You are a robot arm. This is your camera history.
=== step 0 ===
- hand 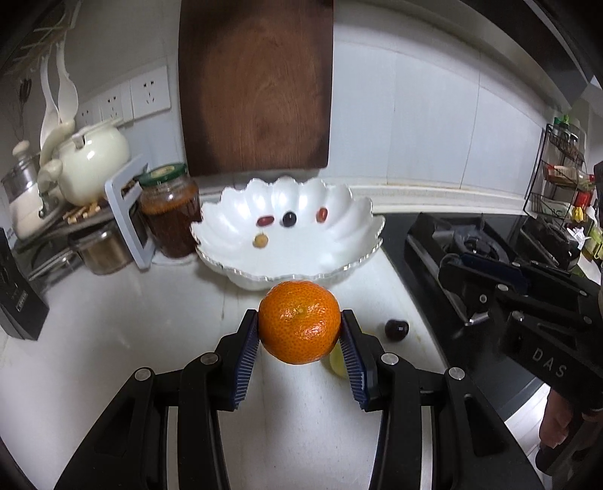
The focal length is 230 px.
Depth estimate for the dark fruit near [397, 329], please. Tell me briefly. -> Estimated at 23.7 centimetres.
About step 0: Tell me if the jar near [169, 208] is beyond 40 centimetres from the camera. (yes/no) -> No.
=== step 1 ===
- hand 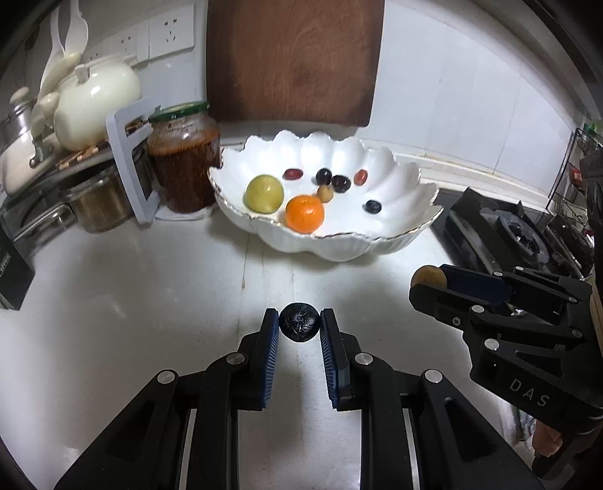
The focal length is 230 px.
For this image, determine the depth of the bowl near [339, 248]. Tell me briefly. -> Approximately 18.5 centimetres.
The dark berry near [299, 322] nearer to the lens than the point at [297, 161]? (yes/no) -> Yes.
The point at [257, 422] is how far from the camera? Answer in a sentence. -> I'd estimate 13.4 centimetres.
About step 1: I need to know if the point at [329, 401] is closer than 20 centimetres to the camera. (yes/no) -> Yes.
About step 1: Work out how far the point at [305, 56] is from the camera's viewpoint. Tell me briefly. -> Somewhere near 25.1 centimetres.
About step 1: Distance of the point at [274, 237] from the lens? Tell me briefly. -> About 19.1 centimetres.
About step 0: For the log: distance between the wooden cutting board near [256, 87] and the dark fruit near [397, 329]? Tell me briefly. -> Close to 41.6 centimetres.
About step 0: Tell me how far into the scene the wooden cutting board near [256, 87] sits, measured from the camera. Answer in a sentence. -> It's roughly 31.1 centimetres from the lens.
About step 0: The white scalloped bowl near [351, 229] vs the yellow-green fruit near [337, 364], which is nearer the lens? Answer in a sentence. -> Pretty sure it's the yellow-green fruit.
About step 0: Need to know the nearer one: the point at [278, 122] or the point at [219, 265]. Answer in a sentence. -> The point at [219, 265] is closer to the camera.
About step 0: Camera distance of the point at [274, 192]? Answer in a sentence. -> That's 44.5 centimetres.
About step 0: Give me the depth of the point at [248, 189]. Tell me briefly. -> About 42.4 centimetres.
